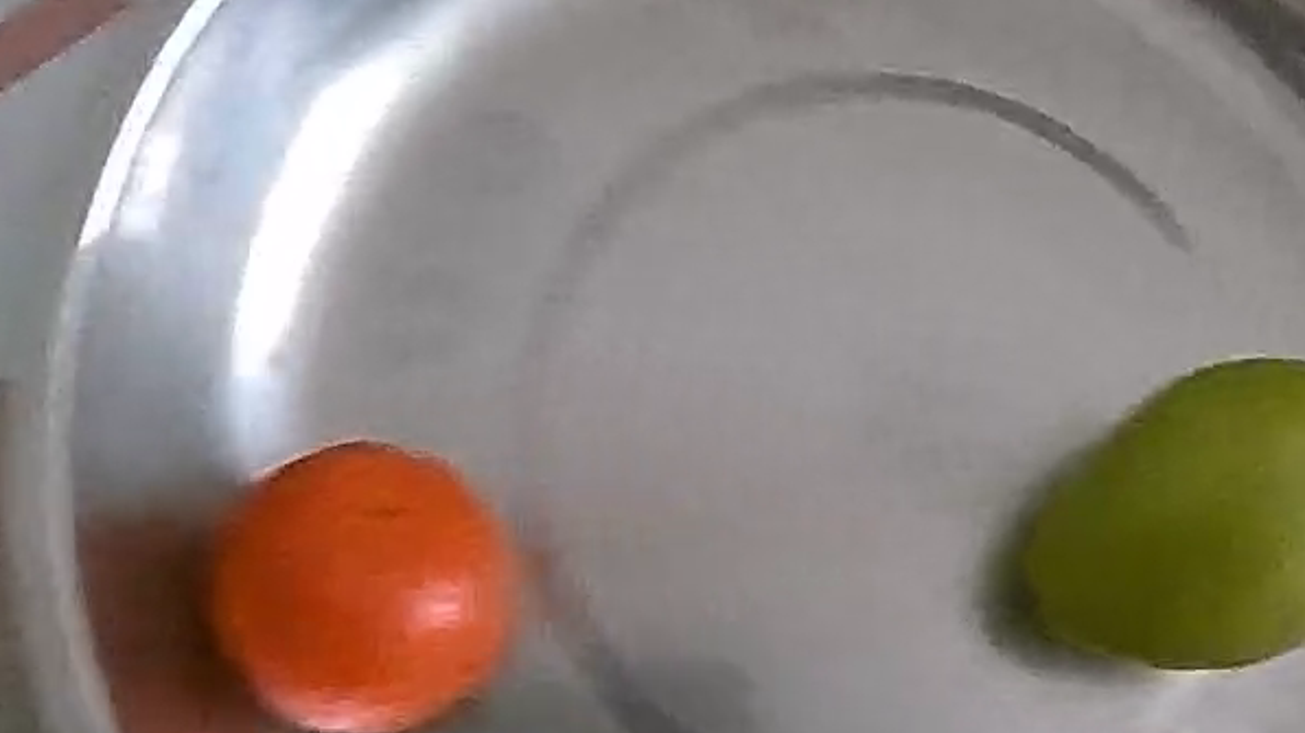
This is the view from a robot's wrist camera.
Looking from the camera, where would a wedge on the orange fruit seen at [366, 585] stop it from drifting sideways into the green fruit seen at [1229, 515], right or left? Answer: right
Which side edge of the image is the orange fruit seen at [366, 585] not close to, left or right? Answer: right
